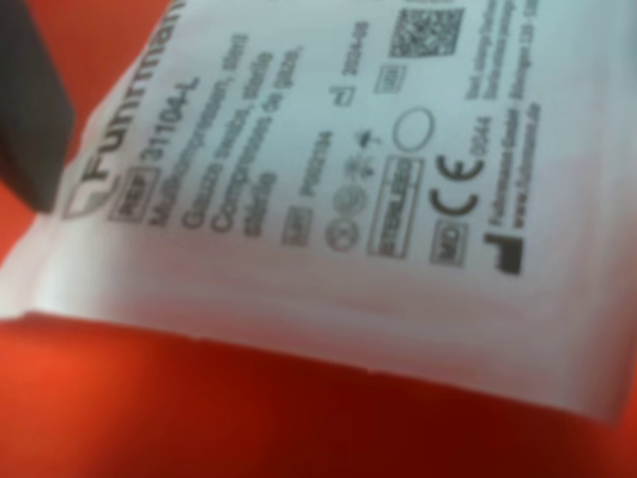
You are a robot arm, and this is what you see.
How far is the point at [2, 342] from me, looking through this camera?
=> 10.4 cm
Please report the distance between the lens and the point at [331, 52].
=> 9.4 cm
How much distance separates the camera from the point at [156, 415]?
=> 9.7 cm
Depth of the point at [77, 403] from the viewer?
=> 9.9 cm
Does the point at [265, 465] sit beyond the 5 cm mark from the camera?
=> yes
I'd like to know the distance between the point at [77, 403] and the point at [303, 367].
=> 3.0 cm
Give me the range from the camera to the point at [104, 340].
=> 10.4 cm
